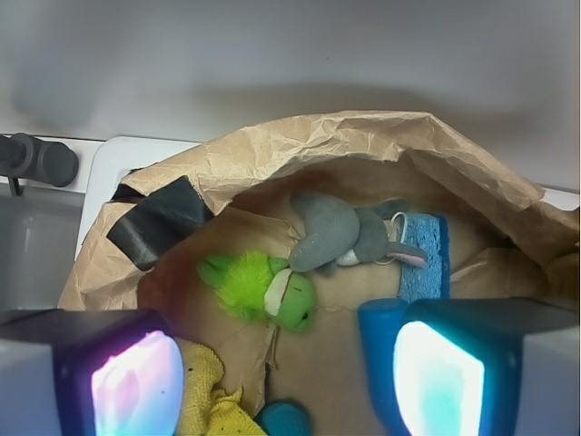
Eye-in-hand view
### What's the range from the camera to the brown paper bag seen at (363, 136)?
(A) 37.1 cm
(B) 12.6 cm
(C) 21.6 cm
B

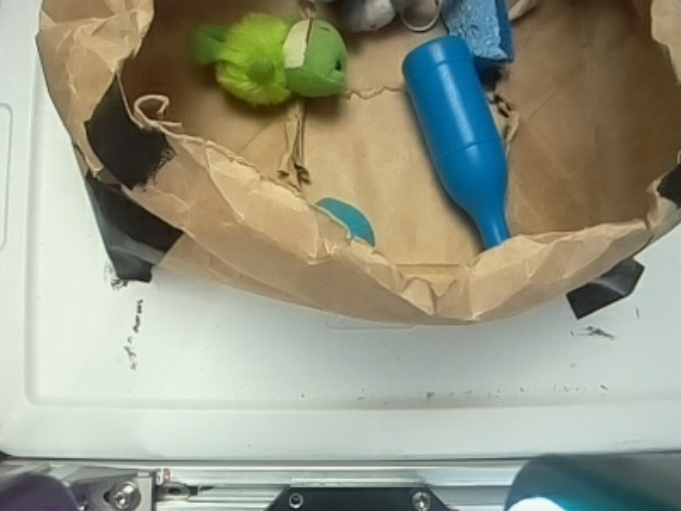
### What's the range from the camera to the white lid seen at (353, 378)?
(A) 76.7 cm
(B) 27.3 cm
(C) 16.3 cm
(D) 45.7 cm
B

